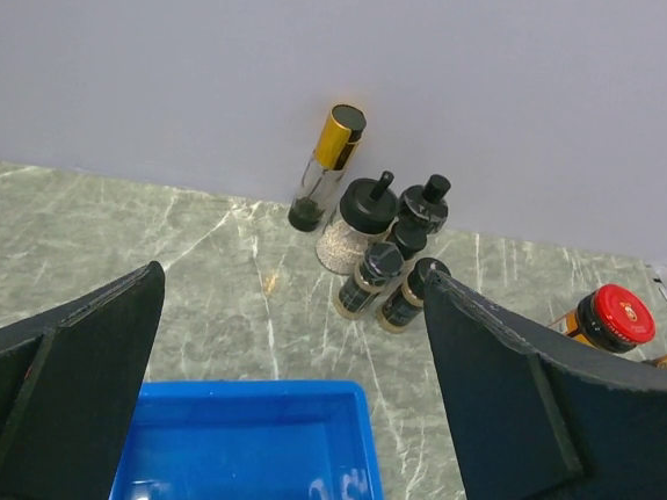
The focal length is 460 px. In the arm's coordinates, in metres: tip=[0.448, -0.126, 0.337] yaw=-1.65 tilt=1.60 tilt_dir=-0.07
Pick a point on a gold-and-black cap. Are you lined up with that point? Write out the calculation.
Gold-and-black cap: pixel (326, 164)
Spot straight below the gripper: (189, 480)
Offset right in the picture ≈ 0.079 m
Offset up in the picture ≈ 0.291 m
Picture right, in the arm's axes = (cos(yaw), sin(yaw)) = (cos(-1.65), sin(-1.65)) = (-0.079, -0.997)
Picture up, in the arm's axes = (-sin(yaw), cos(yaw)) = (0.997, -0.079)
Move = offset right × picture right + offset up × picture up = 0.079 × (-0.079, -0.997) + 0.291 × (0.997, -0.079) = (0.284, -0.102) m
New position = tip + move = (0.448, -0.126) + (0.284, -0.102) = (0.732, -0.228) m
Distance to move = √(0.284² + (-0.102)²) = 0.302 m
Lined up (within 0.02 m)? 0.302 ≥ 0.02, so no
